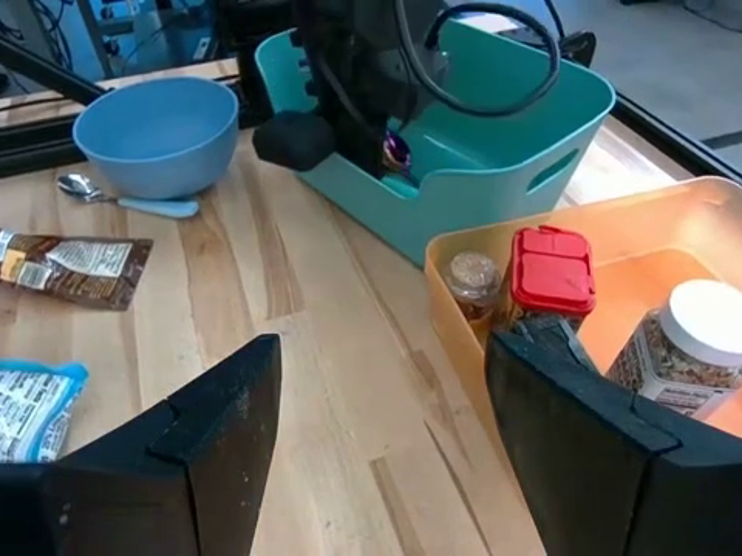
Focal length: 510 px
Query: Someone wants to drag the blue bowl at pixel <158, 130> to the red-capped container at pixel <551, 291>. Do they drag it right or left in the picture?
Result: right
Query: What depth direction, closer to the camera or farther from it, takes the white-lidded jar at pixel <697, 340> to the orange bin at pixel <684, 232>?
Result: farther
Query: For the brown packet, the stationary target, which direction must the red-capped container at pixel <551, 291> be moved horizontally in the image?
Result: left
